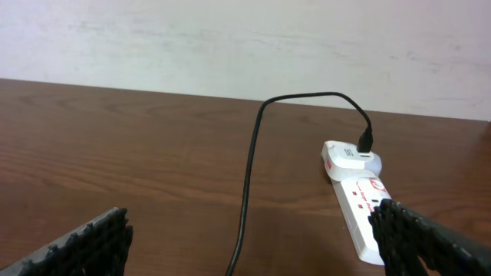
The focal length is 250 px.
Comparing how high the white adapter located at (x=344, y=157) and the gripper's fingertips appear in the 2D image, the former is higher.
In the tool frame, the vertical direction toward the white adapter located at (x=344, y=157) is down.
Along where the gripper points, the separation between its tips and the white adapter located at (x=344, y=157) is 22 cm.
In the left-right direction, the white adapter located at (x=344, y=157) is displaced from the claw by 13 cm to the right.
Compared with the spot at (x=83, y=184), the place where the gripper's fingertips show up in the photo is lower.
